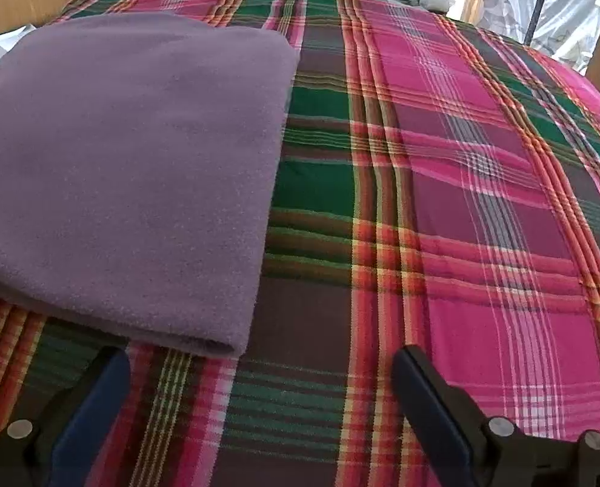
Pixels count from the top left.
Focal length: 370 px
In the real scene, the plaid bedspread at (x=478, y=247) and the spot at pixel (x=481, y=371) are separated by 60 mm, point to point.
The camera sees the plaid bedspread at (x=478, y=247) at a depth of 159 mm.
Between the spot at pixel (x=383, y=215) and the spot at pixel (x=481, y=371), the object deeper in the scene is the spot at pixel (x=383, y=215).
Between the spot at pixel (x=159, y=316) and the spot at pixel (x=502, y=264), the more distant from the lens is the spot at pixel (x=502, y=264).
